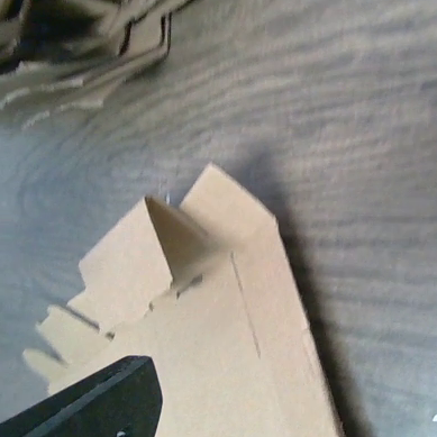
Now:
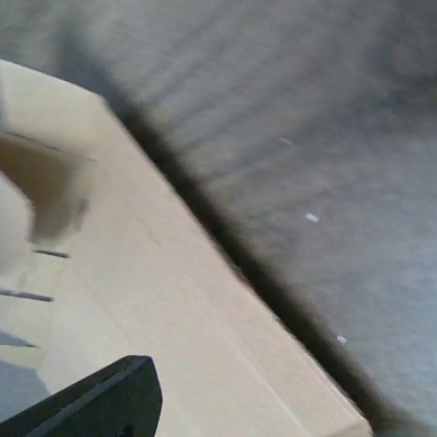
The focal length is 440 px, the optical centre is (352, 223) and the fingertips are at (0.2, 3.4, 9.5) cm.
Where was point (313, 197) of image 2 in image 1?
out of view
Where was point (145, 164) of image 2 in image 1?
[291, 293]
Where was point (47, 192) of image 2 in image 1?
[176, 259]
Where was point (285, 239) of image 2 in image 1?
[398, 420]
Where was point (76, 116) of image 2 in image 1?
[242, 220]
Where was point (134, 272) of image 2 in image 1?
[217, 361]
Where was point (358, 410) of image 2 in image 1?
out of view
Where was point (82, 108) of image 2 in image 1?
[252, 218]
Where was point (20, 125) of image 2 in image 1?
[192, 207]
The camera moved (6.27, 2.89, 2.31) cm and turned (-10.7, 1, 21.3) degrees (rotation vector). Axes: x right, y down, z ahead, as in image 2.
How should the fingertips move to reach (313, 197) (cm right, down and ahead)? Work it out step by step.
Match in image 1: out of view, so can't triangulate
Depth by eye: about 15.2 cm
Right of the camera = (x - centre x) * depth / focal length = (313 - 352) * 15.2 / 440 = -1.3 cm
Down from the camera = (y - centre y) * depth / focal length = (197 - 223) * 15.2 / 440 = -0.9 cm
From the fingertips = (right, down, depth) - fingertips = (-1.3, -0.9, 15.2) - (0.2, 3.4, 9.5) = (-1.5, -4.3, 5.7) cm
Is that point where the fingertips would close? no
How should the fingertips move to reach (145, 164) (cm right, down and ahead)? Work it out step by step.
Match in image 1: (291, 293)
Lens distortion: small
Without the rotation = (291, 293) rotated by (10.7, -1, -21.3) degrees = (299, 231)
Parallax in x = 299 - 145 = 154 px
Pixels from centre = 299 - 352 = -53 px
Depth = (focal length * move right - pixels from centre * move ahead) / parallax = (440 * 6.27 - (-53) * 2.31) / 154 = (2758.8 - (-122.43)) / 154 = 2881.23 / 154 = 18.7 cm
Right of the camera = (x - centre x) * depth / focal length = (145 - 352) * 18.7 / 440 = -8.8 cm
Down from the camera = (y - centre y) * depth / focal length = (164 - 223) * 18.7 / 440 = -2.5 cm
From the fingertips = (right, down, depth) - fingertips = (-8.8, -2.5, 18.7) - (0.2, 3.4, 9.5) = (-9.0, -5.9, 9.2) cm
Is that point where the fingertips would close? no
